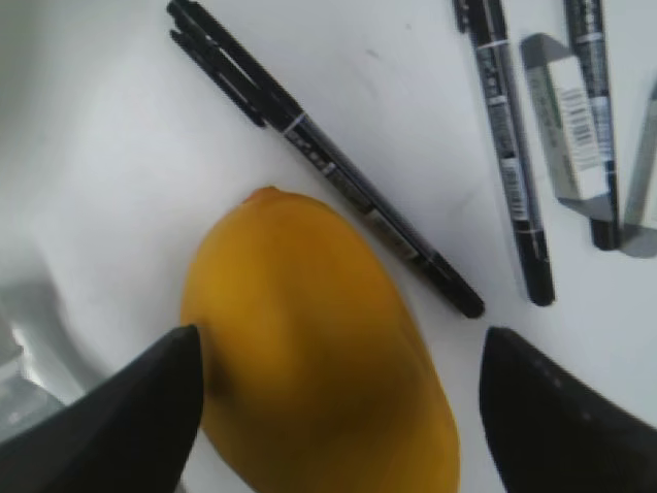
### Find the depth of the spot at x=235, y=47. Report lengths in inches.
6.1 in from the camera.

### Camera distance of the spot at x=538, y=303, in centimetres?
Its depth is about 18.3 cm.

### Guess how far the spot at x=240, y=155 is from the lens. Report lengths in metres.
Approximately 0.165 m.

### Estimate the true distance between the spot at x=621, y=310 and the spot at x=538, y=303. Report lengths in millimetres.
About 36 mm apart.

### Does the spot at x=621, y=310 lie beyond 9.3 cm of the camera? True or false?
true

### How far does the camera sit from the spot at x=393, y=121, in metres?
It's 0.171 m away.

